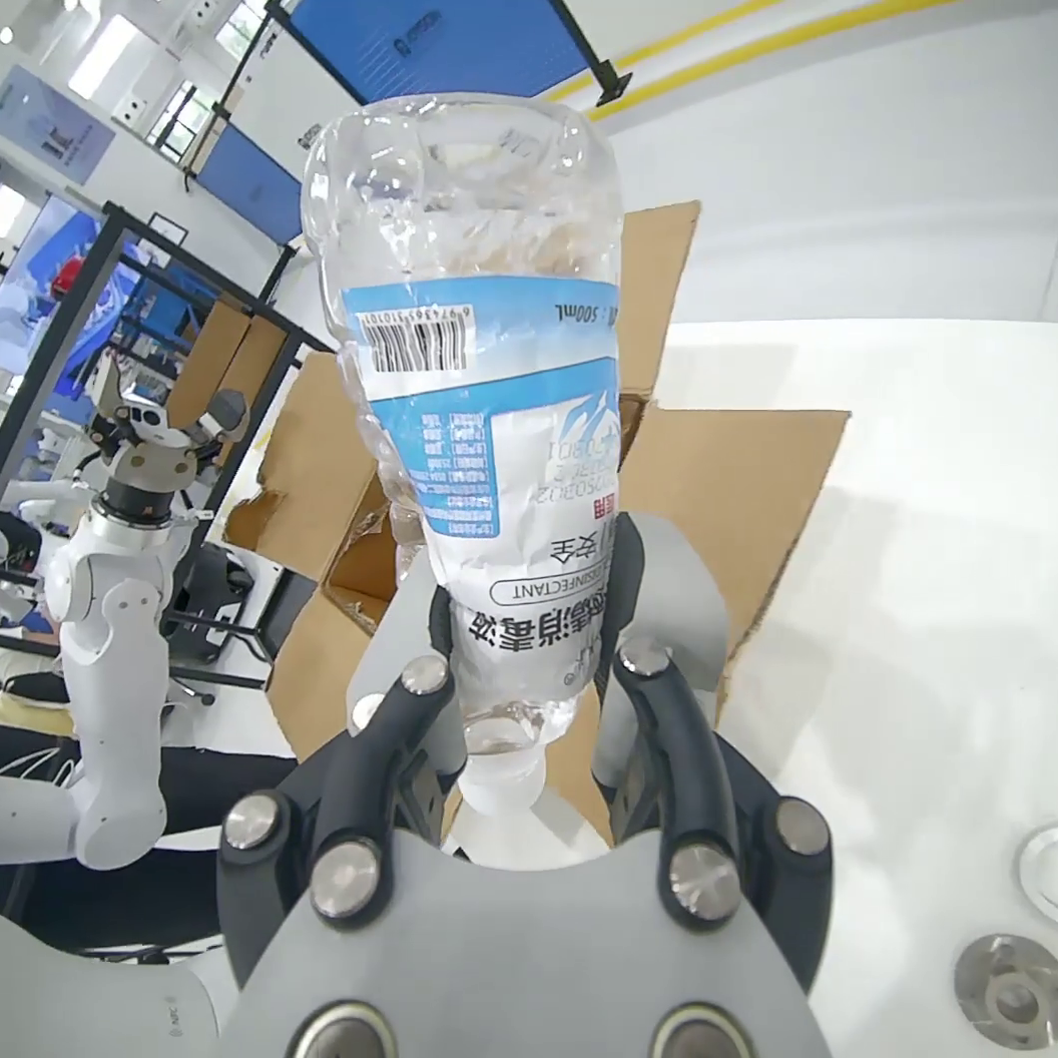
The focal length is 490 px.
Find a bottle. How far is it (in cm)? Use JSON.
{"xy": [481, 380], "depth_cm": 8.0}
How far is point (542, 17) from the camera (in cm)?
185.9
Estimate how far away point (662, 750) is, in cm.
7.3
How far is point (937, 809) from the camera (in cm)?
27.6
